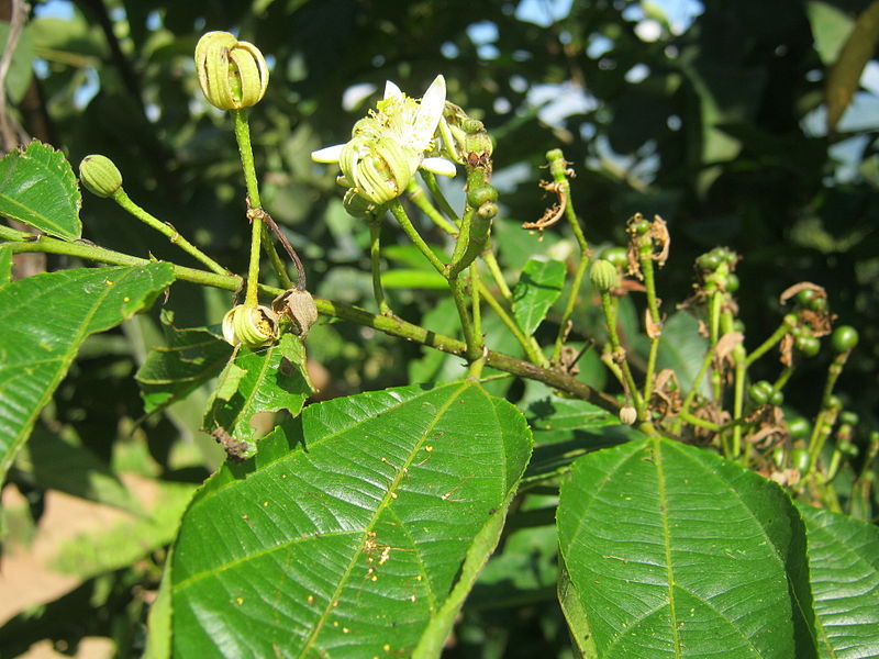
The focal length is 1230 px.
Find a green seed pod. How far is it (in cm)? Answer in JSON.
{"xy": [230, 70], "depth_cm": 21.9}
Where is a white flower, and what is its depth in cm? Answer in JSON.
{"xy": [391, 145], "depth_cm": 21.8}
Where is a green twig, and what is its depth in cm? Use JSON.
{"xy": [325, 310], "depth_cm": 22.8}
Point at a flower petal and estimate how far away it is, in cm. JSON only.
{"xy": [430, 112], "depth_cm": 24.1}
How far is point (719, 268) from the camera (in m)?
0.28
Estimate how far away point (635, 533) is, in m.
0.23
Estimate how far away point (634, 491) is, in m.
0.24
